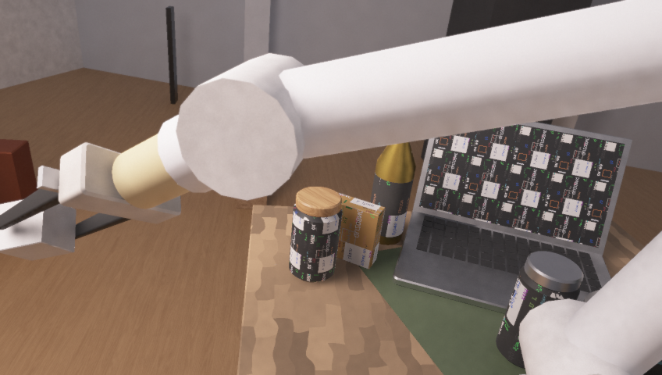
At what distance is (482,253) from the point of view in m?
0.71

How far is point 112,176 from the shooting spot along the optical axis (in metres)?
0.37

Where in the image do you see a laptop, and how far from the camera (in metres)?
[510, 209], 0.772 metres

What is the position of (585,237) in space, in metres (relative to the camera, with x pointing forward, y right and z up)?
(0.747, 0.409, -0.081)

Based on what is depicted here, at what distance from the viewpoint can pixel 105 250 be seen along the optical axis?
1774mm

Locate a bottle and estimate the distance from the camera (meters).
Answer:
(393, 189), 0.681 meters

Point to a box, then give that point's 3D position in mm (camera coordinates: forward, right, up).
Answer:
(360,231), at (645, 41, -61)

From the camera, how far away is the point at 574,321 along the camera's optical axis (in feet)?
1.27

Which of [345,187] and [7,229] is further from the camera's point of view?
[345,187]

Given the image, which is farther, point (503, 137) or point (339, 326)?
point (503, 137)

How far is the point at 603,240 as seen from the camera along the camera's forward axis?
74.2 cm

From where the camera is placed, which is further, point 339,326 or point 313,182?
point 313,182

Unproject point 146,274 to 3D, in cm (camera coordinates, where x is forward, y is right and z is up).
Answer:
(167.3, -66.3, -31.3)

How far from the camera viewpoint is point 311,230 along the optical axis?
1.905ft

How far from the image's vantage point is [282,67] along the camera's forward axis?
1.065ft

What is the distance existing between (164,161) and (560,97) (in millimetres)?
265

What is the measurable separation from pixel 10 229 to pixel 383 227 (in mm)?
470

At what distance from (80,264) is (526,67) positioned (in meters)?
1.78

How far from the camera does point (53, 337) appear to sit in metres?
1.38

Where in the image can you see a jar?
[315,233]

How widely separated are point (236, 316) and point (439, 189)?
98.4cm
